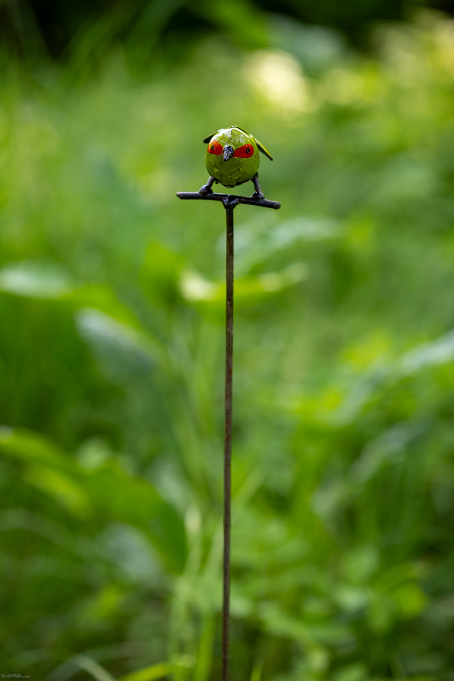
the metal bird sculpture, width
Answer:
6.8 centimeters.
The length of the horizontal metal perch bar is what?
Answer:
10.8 centimeters.
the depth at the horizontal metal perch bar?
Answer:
86.9 centimeters.
